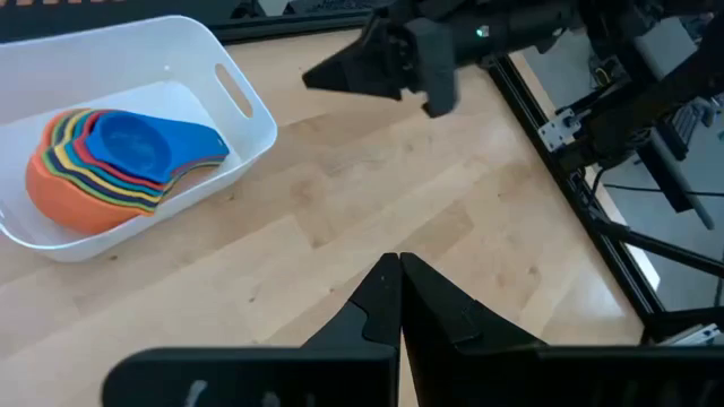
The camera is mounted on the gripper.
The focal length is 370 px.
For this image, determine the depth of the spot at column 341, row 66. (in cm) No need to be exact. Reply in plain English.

In camera coordinates, the spot at column 341, row 66 has a depth of 28 cm.

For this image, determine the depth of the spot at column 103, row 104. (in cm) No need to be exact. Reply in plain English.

In camera coordinates, the spot at column 103, row 104 has a depth of 33 cm.

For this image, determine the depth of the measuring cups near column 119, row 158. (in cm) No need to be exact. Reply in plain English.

In camera coordinates, the measuring cups near column 119, row 158 has a depth of 24 cm.

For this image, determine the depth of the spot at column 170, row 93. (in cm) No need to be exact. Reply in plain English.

In camera coordinates, the spot at column 170, row 93 has a depth of 36 cm.

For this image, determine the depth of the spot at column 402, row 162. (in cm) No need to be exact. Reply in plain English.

In camera coordinates, the spot at column 402, row 162 has a depth of 51 cm.

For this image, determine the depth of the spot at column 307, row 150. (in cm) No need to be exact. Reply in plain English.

In camera coordinates, the spot at column 307, row 150 has a depth of 43 cm.

